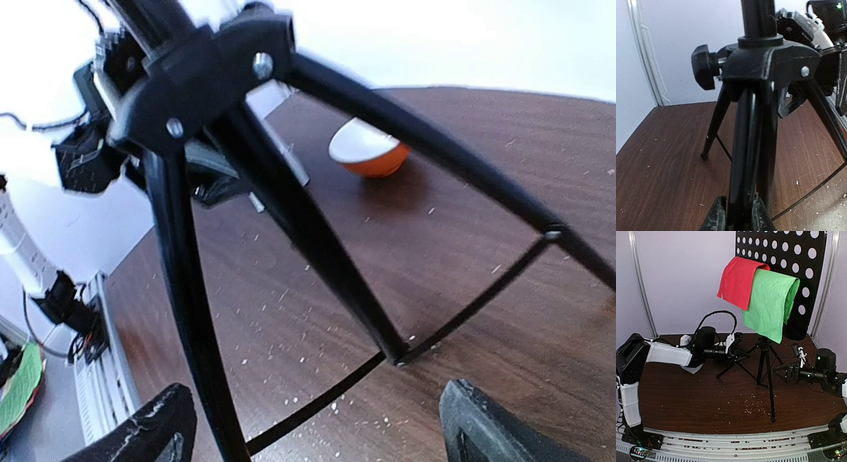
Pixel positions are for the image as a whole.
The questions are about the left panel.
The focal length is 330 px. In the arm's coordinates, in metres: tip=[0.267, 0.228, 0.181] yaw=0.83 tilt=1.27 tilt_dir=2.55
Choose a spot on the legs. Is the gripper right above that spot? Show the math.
Legs: at (318, 249)
Spot straight below the gripper: (419, 453)
Offset right in the picture ≈ 0.000 m
Offset up in the picture ≈ 0.069 m
Picture right, in the arm's axes = (cos(yaw), sin(yaw)) = (cos(0.83), sin(0.83)) = (0.675, 0.738)
Picture up, in the arm's axes = (-sin(yaw), cos(yaw)) = (-0.738, 0.675)
Move = offset right × picture right + offset up × picture up = 0.000 × (0.675, 0.738) + 0.069 × (-0.738, 0.675) = (-0.051, 0.047) m
New position = tip + move = (0.267, 0.228) + (-0.051, 0.047) = (0.216, 0.275) m
Distance to move = √((-0.051)² + 0.047²) = 0.069 m
Lined up (within 0.02 m)? 0.069 ≥ 0.02, so no
